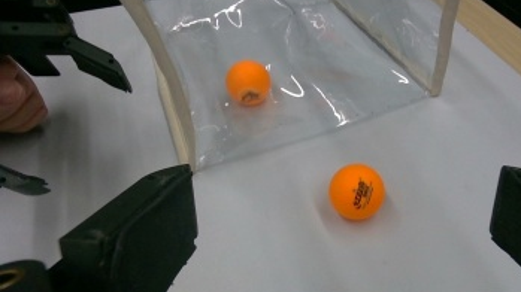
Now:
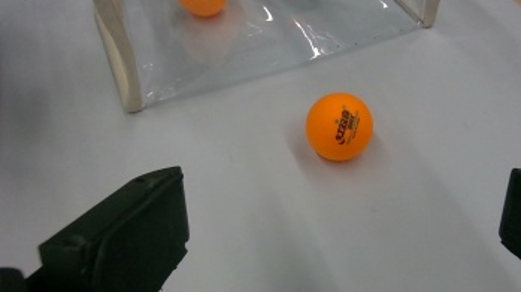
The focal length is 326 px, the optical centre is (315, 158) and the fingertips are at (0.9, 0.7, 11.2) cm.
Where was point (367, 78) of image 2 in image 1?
[382, 144]
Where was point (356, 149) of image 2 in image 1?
[370, 211]
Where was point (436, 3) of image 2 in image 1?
[442, 77]
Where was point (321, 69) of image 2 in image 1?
[342, 136]
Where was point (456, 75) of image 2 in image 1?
[459, 140]
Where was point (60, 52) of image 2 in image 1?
[132, 122]
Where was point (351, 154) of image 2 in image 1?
[367, 215]
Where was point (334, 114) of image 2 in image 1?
[352, 185]
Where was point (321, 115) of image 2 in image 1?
[341, 184]
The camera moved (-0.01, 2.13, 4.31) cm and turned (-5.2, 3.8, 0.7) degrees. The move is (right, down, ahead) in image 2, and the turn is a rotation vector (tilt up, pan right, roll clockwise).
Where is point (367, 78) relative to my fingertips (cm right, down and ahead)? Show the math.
Match in image 1: (382, 144)
Lens distortion: small
Corrected for the turn = (382, 144) rotated by (5.2, -3.8, -0.7) degrees = (360, 114)
Disparity in y = 114 - 78 = 36 px
Pixels from centre = 114 - 158 = -44 px
Depth = (focal length * move down - pixels from centre * move ahead) / disparity = (326 * 2.13 - (-44) * 4.31) / 36 = (694.38 - (-189.64)) / 36 = 884.02 / 36 = 24.6 cm
Right of the camera = (x - centre x) * depth / focal length = (367 - 315) * 24.6 / 326 = 3.9 cm
Down from the camera = (y - centre y) * depth / focal length = (78 - 158) * 24.6 / 326 = -6.0 cm
Offset = (right, down, depth) - fingertips = (3.9, -6.0, 24.6) - (0.9, 0.7, 11.2) = (3.0, -6.7, 13.4) cm
Is that point where the fingertips would close? no
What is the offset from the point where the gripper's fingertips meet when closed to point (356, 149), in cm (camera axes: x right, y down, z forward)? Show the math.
Match in image 1: (370, 211)
Lens distortion: small
Corrected for the turn = (370, 211) rotated by (5.2, -3.8, -0.7) degrees = (348, 180)
Disparity in y = 180 - 149 = 31 px
Pixels from centre = 180 - 158 = 22 px
Depth = (focal length * move down - pixels from centre * move ahead) / disparity = (326 * 2.13 - 22 * 4.31) / 31 = (694.38 - 94.82) / 31 = 599.56 / 31 = 19.3 cm
Right of the camera = (x - centre x) * depth / focal length = (356 - 315) * 19.3 / 326 = 2.4 cm
Down from the camera = (y - centre y) * depth / focal length = (149 - 158) * 19.3 / 326 = -0.5 cm
Offset = (right, down, depth) - fingertips = (2.4, -0.5, 19.3) - (0.9, 0.7, 11.2) = (1.5, -1.2, 8.1) cm
Is that point where the fingertips would close? no
